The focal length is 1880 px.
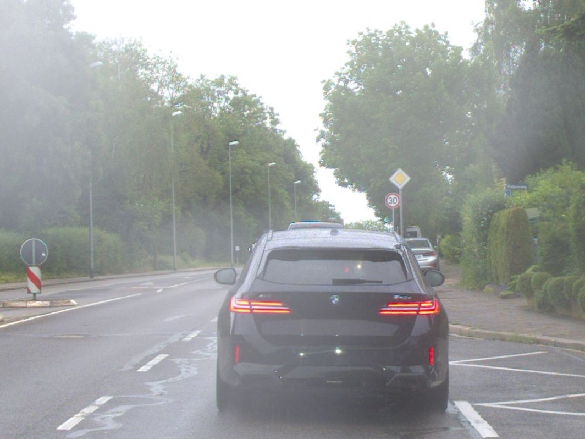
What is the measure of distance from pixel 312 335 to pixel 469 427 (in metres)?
1.38

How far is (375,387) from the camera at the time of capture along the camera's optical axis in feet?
46.2

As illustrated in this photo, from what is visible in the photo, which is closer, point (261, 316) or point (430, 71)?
point (261, 316)

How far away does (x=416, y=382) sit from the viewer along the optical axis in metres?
14.2

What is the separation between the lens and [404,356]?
14192mm

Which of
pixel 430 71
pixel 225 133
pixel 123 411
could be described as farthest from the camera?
pixel 430 71

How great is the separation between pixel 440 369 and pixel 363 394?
604 mm

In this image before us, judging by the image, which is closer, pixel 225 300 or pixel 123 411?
pixel 225 300

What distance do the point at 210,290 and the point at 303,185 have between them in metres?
1.05

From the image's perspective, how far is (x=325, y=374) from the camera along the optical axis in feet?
46.5

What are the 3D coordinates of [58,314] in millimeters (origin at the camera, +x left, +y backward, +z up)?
(4217, -33958, -1708)

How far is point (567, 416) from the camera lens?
15605 millimetres

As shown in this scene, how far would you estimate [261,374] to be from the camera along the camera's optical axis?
46.6ft

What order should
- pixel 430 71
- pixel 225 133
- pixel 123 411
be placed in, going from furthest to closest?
pixel 430 71 > pixel 123 411 > pixel 225 133

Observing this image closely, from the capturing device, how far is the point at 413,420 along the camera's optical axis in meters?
14.1

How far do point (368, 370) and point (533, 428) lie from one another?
135 cm

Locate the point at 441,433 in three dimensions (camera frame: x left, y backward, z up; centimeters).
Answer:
(-112, -1408, -159)

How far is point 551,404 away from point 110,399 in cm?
391

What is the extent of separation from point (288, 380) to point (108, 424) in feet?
4.62

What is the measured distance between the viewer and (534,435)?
13953 mm

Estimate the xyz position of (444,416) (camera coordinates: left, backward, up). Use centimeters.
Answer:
(-115, -1416, -147)

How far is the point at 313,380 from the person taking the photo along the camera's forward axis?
14146mm

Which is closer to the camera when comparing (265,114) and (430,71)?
(265,114)
